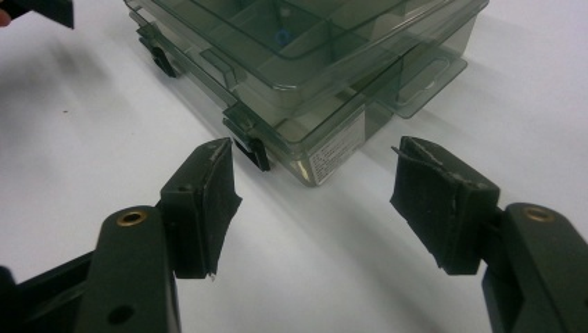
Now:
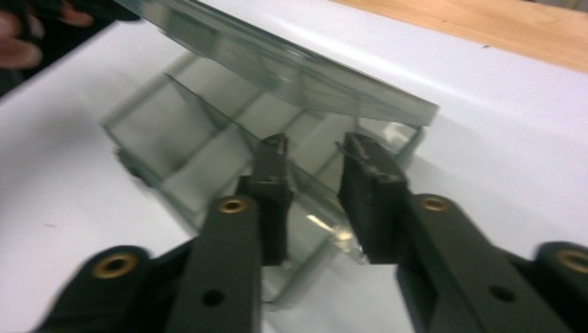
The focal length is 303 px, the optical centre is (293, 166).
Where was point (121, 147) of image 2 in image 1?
[147, 24]
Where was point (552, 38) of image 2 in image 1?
out of view
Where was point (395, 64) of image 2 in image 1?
out of view
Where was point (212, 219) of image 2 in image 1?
on the gripper
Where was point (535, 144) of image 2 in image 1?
out of view
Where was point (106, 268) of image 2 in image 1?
on the gripper
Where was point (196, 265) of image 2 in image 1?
on the gripper
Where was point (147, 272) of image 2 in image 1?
on the gripper
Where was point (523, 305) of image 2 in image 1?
on the gripper
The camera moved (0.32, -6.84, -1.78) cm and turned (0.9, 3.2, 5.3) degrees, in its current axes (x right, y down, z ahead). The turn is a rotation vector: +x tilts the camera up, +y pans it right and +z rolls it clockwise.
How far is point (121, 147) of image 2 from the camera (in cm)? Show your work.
In image 1: (147, 24)
Lens distortion: small
Without the rotation = (147, 24) rotated by (-0.9, -3.2, -5.3) degrees = (114, 41)
Parallax in y = 41 − 147 = -106 px
Pixels from centre = 41 − 166 = -125 px
Depth = (focal length × move down − pixels from centre × move ahead) ÷ parallax = (303 × (-6.84) − (-125) × (-1.78)) ÷ (-106) = (-2072.52 − 222.5) ÷ (-106) = -2295.02 ÷ (-106) = 21.7 cm
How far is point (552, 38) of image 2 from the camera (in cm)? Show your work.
In image 1: out of view, so can't triangulate
Estimated depth ≈ 26.2 cm
